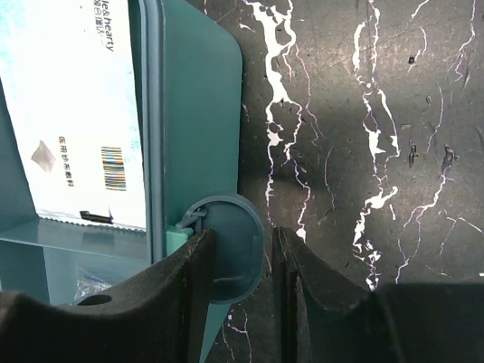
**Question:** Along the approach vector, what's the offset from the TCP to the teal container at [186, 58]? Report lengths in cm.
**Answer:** Estimated 5 cm.

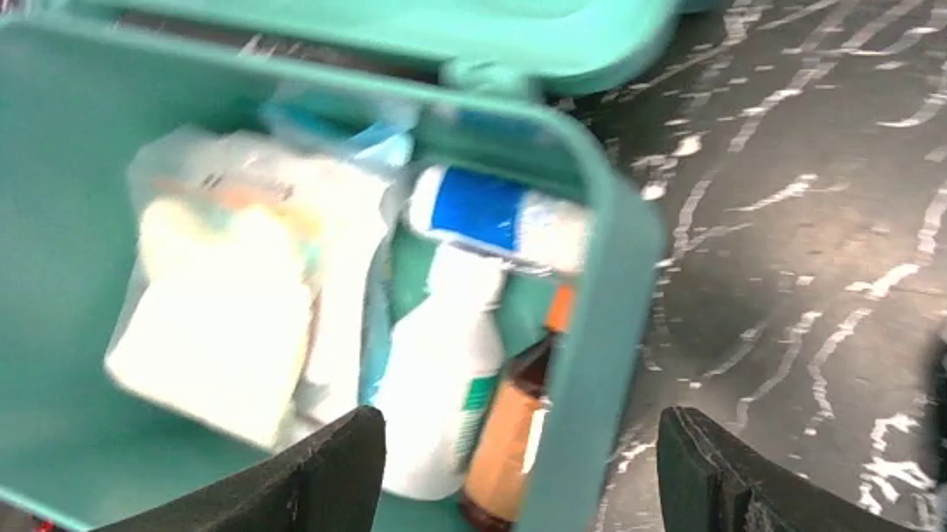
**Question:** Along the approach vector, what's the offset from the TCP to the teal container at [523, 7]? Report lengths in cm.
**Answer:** Estimated 11 cm.

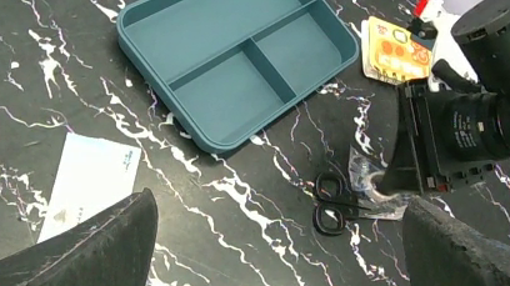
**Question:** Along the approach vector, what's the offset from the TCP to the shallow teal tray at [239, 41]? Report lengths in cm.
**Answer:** Estimated 29 cm.

